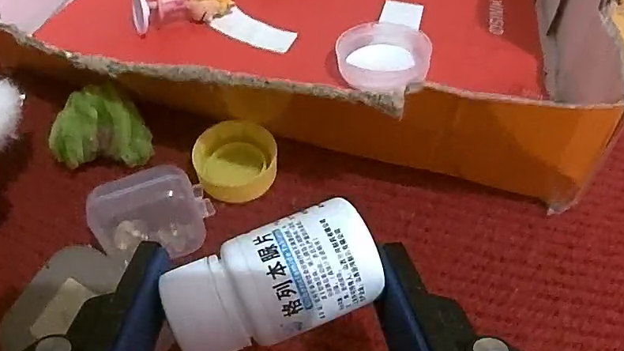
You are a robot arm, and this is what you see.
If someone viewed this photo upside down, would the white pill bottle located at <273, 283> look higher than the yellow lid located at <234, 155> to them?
yes
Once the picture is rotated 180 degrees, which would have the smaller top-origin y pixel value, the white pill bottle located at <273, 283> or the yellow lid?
the white pill bottle
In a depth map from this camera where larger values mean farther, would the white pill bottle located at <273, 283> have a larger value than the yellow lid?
no
